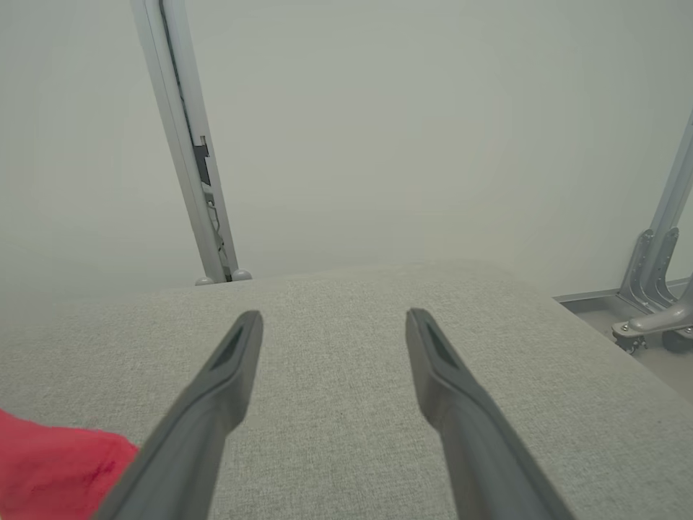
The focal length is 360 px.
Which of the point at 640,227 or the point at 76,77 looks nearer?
the point at 76,77

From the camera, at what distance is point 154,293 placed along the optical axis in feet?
1.362

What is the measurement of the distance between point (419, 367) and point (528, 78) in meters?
0.779

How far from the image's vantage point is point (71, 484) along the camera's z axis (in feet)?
0.507

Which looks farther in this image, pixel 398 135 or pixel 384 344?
pixel 398 135

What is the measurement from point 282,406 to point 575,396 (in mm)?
205

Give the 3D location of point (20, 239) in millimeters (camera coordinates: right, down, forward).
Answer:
(-612, -40, 624)

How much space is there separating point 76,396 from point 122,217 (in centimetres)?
49.8

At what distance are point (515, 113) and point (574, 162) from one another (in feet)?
0.607

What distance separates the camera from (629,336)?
0.841 meters

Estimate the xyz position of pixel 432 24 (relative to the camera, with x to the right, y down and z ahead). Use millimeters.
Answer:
(145, -402, 637)

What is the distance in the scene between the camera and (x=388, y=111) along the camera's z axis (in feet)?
2.228

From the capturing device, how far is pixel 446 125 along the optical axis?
0.707 m

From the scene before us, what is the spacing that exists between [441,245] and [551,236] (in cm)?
27.0

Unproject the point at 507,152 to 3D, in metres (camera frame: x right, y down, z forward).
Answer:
(0.323, -0.216, 0.749)

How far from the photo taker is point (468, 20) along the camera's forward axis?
643 mm

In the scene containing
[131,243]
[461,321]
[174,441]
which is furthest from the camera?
[131,243]

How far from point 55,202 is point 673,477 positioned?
86.0 centimetres

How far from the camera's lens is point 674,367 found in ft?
2.658

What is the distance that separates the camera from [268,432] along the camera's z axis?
0.706ft

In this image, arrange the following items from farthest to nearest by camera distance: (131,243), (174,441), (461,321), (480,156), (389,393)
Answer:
(480,156), (131,243), (461,321), (389,393), (174,441)

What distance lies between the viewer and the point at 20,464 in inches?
5.83

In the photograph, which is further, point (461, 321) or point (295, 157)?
point (295, 157)
